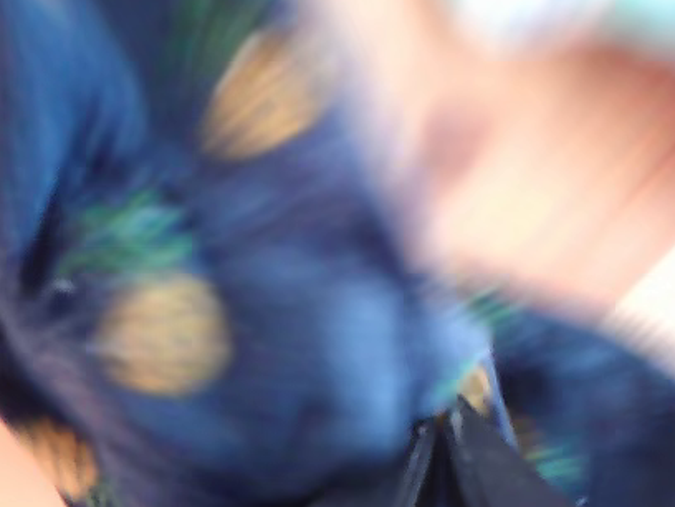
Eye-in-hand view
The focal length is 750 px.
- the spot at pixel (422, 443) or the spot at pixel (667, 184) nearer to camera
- the spot at pixel (422, 443)
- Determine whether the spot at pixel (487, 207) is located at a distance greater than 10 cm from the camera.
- yes
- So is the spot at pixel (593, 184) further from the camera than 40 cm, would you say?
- no
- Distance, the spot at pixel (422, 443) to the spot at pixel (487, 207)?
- 12.3 cm
